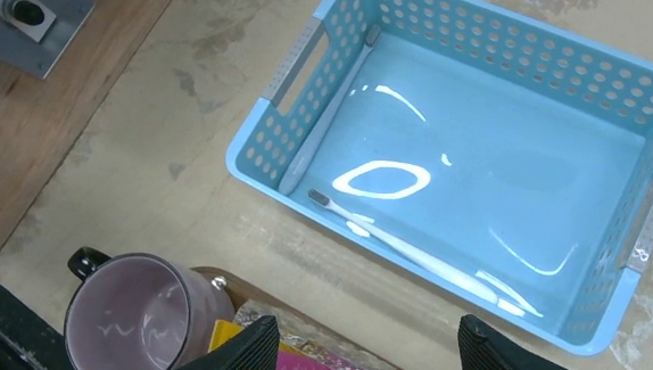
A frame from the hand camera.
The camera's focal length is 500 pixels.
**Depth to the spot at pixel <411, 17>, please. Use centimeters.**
Approximately 43.8 cm.

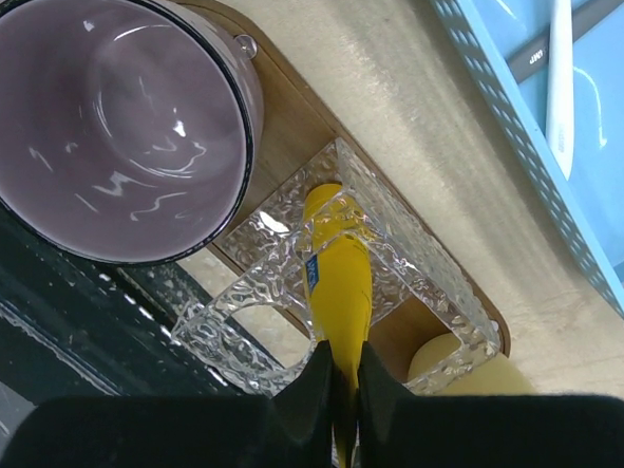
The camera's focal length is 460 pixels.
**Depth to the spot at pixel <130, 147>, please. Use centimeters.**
Approximately 22.4 cm.

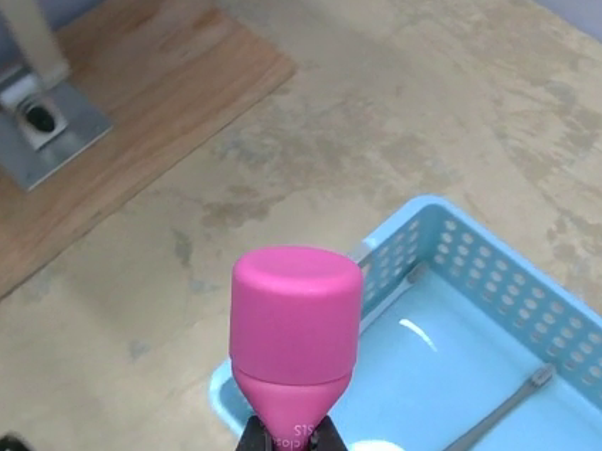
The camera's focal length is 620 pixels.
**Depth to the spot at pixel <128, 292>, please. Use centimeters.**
Approximately 50.5 cm.

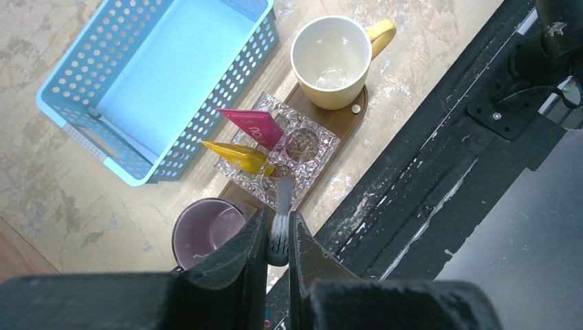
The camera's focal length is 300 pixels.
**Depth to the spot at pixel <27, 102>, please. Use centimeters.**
Approximately 50.3 cm.

